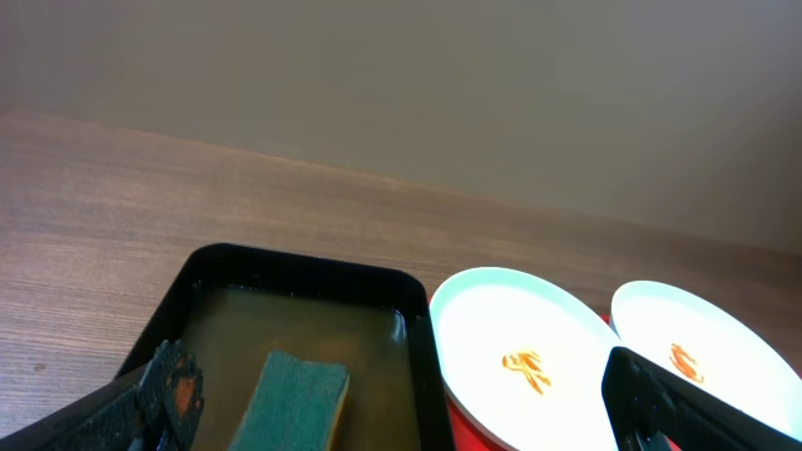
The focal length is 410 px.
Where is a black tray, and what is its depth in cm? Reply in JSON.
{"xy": [268, 282], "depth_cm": 33.7}
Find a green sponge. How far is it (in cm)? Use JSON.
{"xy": [288, 424], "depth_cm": 22.0}
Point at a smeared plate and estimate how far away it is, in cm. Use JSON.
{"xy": [503, 312], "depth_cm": 37.4}
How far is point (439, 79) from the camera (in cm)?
56.2
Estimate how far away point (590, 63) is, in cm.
57.2
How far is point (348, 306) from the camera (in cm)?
35.3
